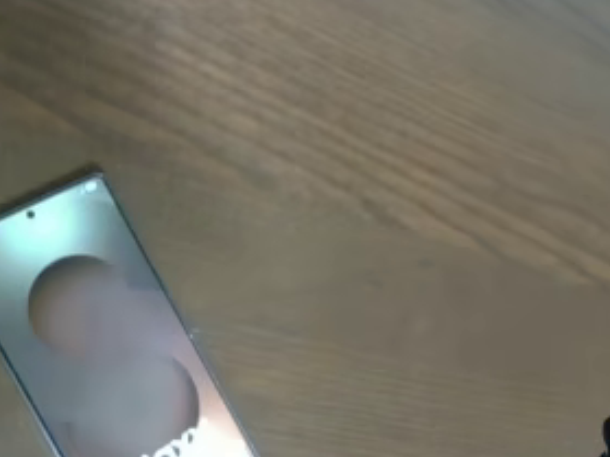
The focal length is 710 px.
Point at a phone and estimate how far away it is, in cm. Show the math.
Location: (116, 385)
Edge pixels: (32, 407), (183, 323)
Span in pixels = √((183 − 32)² + (407 − 323)²) = 173 px
Physical span ≈ 7.4 cm
Distance = focal length × physical span / span in pixels = 710 × 7.4 / 173 = 30.4 cm
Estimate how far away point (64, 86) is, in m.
0.345
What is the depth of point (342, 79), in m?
0.438
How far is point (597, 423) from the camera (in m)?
0.483
